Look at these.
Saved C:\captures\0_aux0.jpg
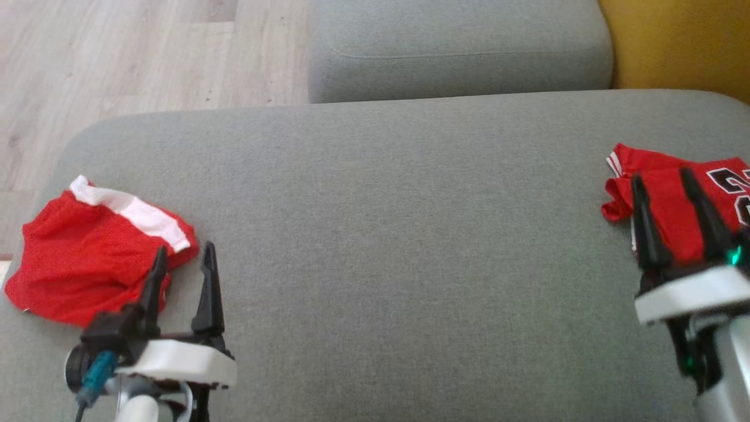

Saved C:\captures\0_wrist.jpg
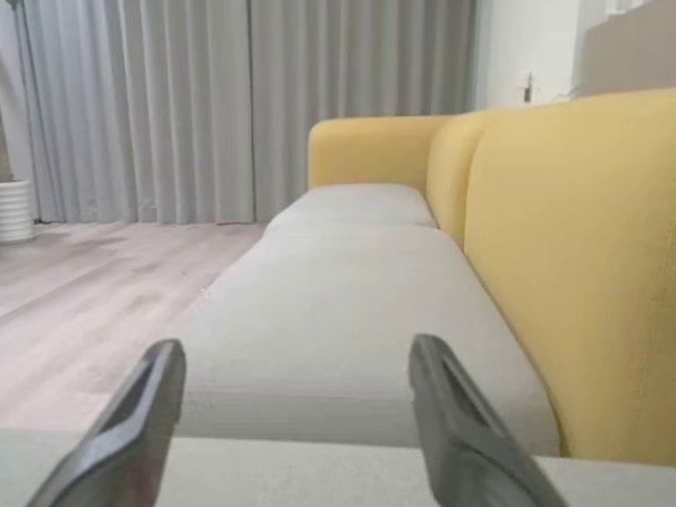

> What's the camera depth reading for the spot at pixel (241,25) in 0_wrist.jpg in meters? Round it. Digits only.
3.6
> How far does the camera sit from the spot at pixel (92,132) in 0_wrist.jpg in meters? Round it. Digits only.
3.8
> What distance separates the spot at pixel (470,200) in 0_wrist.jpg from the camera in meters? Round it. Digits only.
1.6
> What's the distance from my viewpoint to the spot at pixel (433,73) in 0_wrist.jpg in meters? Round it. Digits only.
3.7
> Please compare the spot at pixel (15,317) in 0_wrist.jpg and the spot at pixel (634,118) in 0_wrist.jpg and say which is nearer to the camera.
spot at pixel (634,118) in 0_wrist.jpg
